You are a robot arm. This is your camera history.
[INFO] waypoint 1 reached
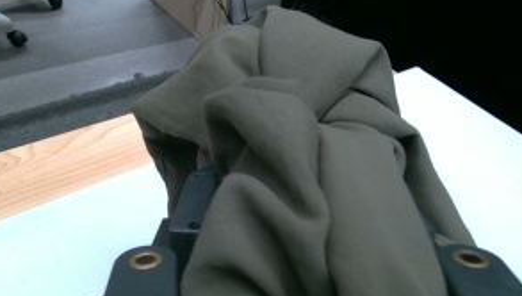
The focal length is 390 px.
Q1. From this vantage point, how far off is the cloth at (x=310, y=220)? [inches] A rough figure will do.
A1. 3 inches.

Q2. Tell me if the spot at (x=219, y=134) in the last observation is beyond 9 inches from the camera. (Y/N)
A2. N.

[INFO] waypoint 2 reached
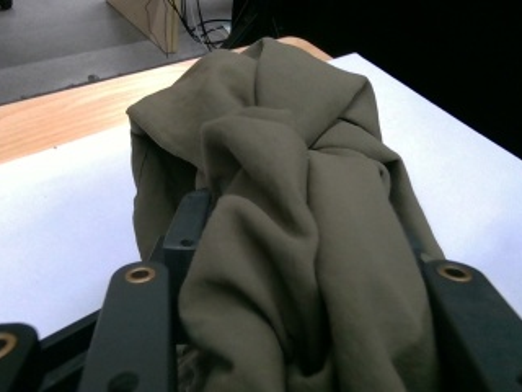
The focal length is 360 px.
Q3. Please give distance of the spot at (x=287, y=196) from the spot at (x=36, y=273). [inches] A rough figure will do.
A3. 8 inches.

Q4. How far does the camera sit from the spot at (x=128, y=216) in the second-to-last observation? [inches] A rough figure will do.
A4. 12 inches.

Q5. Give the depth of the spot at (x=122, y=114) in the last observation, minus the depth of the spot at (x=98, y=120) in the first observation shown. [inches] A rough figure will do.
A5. -37 inches.

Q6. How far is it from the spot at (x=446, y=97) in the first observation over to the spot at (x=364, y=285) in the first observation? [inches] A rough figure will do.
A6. 20 inches.

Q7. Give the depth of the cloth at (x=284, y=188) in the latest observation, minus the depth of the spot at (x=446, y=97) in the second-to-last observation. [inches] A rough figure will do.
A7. -17 inches.

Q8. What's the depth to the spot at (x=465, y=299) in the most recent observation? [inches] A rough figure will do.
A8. 3 inches.

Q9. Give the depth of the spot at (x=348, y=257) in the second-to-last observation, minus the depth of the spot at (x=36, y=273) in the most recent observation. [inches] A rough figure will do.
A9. -5 inches.

